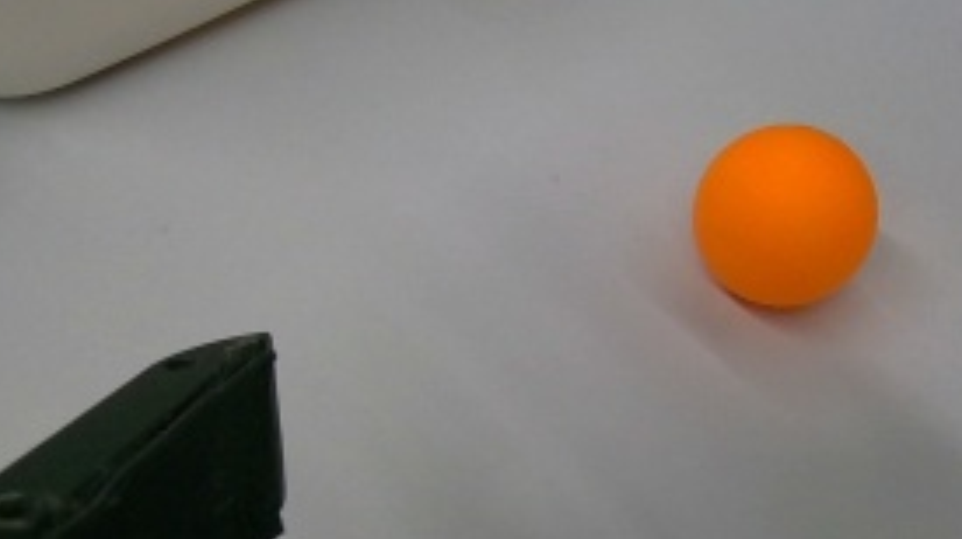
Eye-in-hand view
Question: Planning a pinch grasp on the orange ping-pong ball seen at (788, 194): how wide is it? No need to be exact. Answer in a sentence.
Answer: The orange ping-pong ball seen at (788, 194) has a width of 38 millimetres.

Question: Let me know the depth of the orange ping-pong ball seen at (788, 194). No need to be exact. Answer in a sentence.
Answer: The estimated depth of the orange ping-pong ball seen at (788, 194) from the camera is 157 millimetres.

